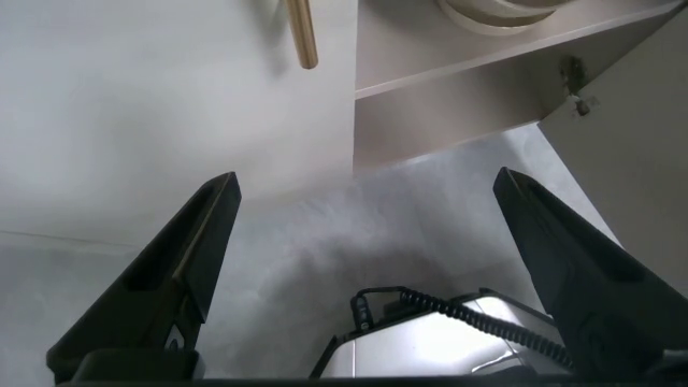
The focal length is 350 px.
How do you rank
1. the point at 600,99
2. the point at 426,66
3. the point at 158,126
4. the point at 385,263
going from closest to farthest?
the point at 158,126, the point at 426,66, the point at 600,99, the point at 385,263

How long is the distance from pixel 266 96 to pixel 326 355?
1.201ft

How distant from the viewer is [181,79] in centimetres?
23.3

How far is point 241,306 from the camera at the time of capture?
708 mm

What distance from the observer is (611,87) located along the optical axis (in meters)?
0.510

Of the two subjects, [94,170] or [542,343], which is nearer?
[94,170]

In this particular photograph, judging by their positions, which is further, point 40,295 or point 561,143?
point 561,143

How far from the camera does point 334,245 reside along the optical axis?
0.737m

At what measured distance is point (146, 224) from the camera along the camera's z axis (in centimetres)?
51.4

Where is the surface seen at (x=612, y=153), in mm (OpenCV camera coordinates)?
(432, -73, 556)

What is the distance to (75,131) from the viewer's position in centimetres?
25.3

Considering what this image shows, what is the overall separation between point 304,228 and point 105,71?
55.6 cm

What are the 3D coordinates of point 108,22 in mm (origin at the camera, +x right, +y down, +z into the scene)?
(-117, -88, 173)

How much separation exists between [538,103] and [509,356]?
0.466 m

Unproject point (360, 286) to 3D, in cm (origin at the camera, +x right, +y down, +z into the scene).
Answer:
(3.7, 18.1, 72.4)

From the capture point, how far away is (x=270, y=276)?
72.0cm

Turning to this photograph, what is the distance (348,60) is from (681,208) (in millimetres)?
533

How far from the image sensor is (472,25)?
0.375 metres

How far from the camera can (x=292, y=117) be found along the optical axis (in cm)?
33.8

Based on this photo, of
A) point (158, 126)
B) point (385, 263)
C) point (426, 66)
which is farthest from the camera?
point (385, 263)

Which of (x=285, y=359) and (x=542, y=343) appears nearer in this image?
(x=542, y=343)

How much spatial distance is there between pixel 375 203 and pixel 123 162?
0.515 m

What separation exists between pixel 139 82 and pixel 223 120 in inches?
3.33
